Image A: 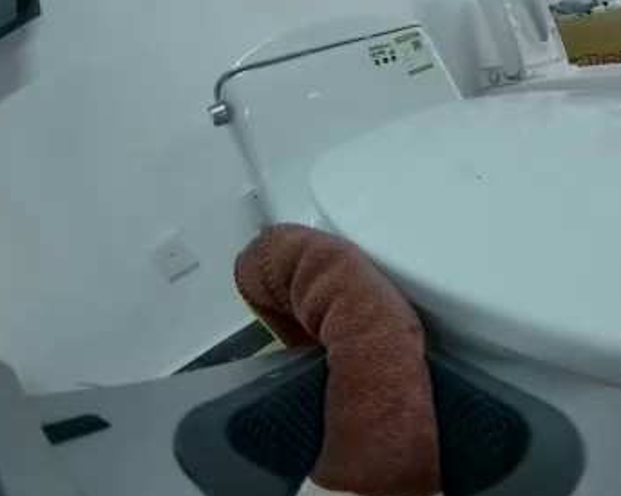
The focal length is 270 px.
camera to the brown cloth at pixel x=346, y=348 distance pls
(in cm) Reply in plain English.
I'd estimate 8.9 cm.
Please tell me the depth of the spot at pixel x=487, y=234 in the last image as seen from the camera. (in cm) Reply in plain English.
Estimated at 8.8 cm.
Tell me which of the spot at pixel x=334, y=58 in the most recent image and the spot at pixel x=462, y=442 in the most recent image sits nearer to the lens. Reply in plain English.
It looks like the spot at pixel x=462, y=442 in the most recent image is nearer.
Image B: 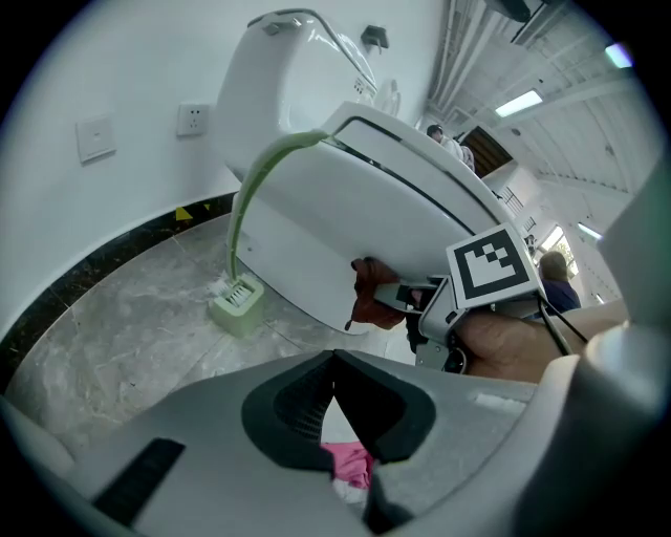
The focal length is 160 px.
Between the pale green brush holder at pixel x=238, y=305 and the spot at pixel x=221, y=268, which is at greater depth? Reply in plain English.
The more distant is the spot at pixel x=221, y=268.
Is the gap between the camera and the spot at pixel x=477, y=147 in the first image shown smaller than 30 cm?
yes
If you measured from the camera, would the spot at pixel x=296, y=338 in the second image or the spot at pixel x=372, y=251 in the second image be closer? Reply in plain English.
The spot at pixel x=372, y=251 in the second image sits closer.
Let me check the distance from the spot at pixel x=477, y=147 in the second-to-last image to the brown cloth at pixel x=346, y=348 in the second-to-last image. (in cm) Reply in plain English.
15.7 cm or so.
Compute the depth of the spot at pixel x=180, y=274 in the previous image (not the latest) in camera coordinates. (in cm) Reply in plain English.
It's 66.9 cm away.
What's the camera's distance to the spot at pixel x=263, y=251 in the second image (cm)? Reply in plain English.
It's roughly 41.7 cm from the lens.
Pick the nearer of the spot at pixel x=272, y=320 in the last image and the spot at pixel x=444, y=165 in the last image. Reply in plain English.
Pretty sure it's the spot at pixel x=444, y=165 in the last image.
